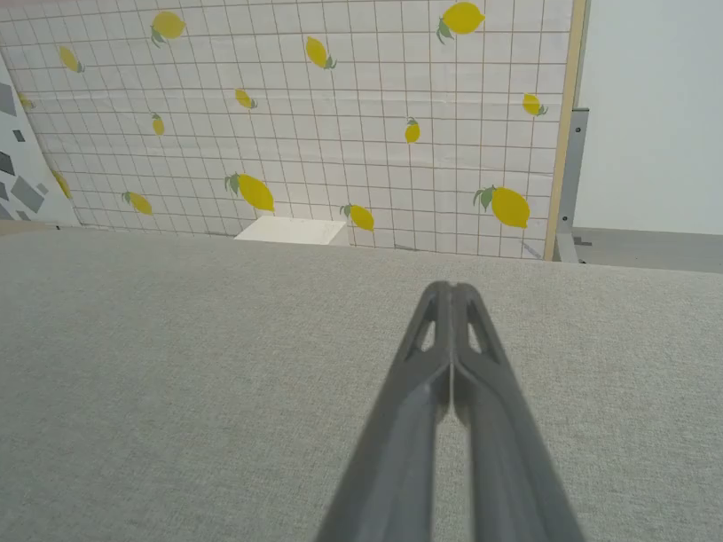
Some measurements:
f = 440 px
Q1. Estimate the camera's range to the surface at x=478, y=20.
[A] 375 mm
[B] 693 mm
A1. [B] 693 mm

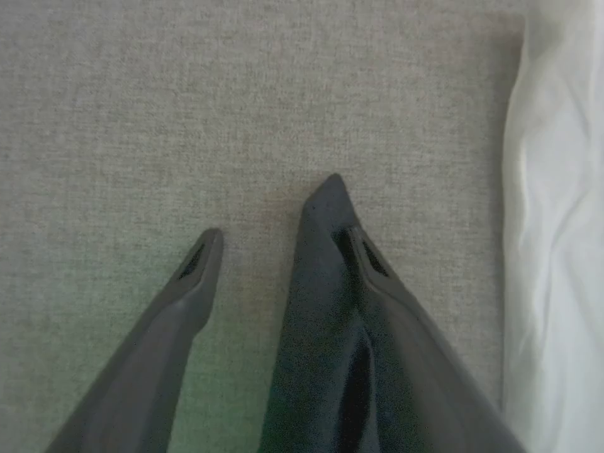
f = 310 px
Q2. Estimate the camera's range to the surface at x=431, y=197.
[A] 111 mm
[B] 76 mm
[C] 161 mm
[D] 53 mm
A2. [A] 111 mm

